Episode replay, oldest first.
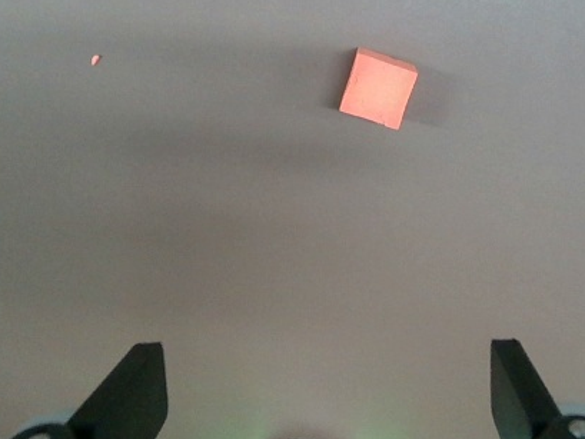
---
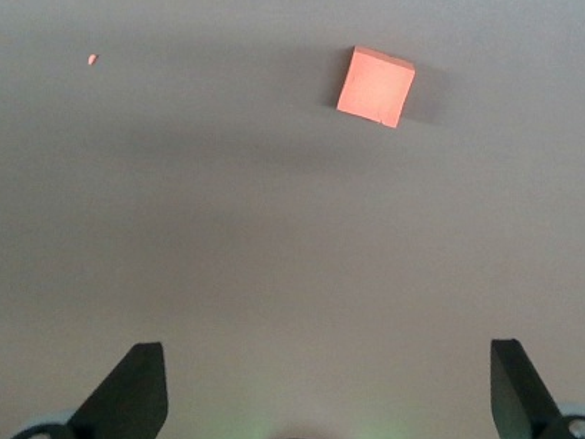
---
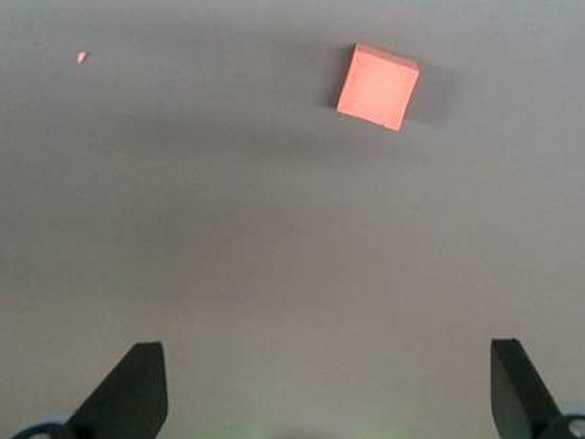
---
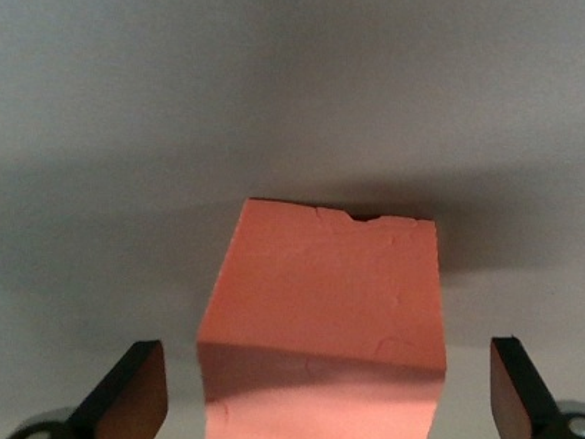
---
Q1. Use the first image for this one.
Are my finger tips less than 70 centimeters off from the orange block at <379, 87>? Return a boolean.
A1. true

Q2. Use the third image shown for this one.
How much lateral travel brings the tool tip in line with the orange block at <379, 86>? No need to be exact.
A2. 3 centimeters to the right, more or less.

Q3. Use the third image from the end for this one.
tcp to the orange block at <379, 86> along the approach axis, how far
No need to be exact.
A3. Close to 39 centimeters.

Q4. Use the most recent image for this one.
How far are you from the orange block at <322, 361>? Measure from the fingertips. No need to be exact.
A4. 3 centimeters, roughly.

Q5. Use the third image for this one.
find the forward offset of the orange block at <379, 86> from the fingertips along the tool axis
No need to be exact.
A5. The orange block at <379, 86> is 36 centimeters ahead.

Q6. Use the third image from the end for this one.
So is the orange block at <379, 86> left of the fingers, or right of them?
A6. Pretty sure it's right.

